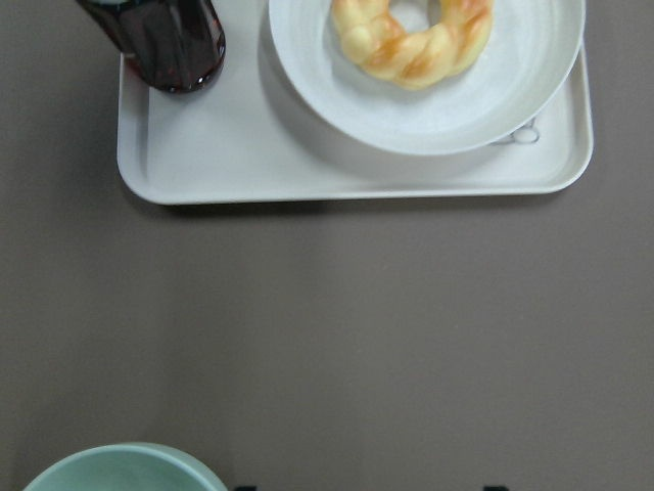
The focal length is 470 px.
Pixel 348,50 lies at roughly 30.4 centimeters from the camera.
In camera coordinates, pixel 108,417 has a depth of 29.6 centimeters.
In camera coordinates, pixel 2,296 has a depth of 30.7 centimeters.
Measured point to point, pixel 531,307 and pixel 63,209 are 31.3 centimeters apart.
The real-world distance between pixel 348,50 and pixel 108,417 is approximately 27.8 centimeters.
